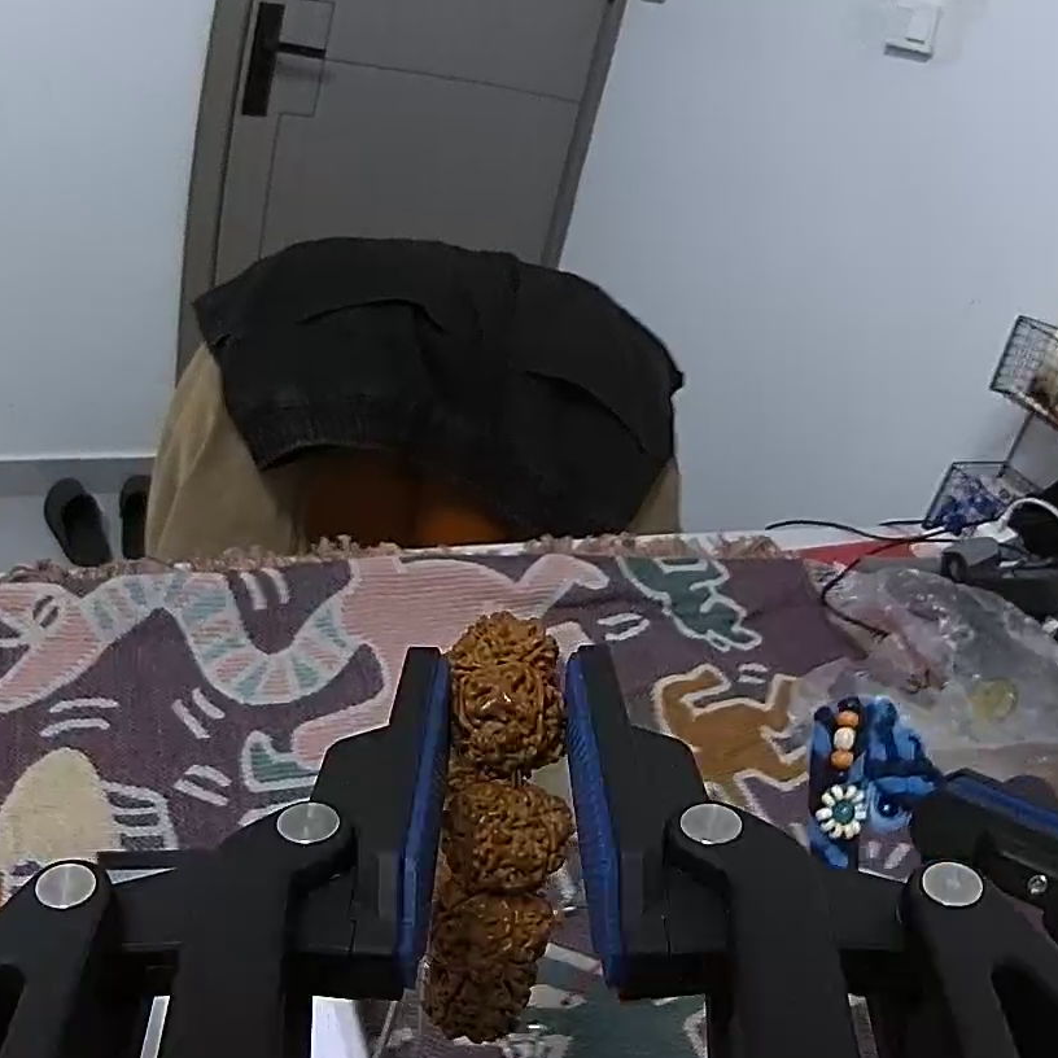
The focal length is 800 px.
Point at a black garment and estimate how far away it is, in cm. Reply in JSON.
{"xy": [498, 372], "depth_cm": 75.8}
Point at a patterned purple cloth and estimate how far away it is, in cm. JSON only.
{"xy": [16, 724], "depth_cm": 38.5}
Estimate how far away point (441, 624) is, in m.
0.550
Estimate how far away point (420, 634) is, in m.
0.538
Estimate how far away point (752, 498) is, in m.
1.360
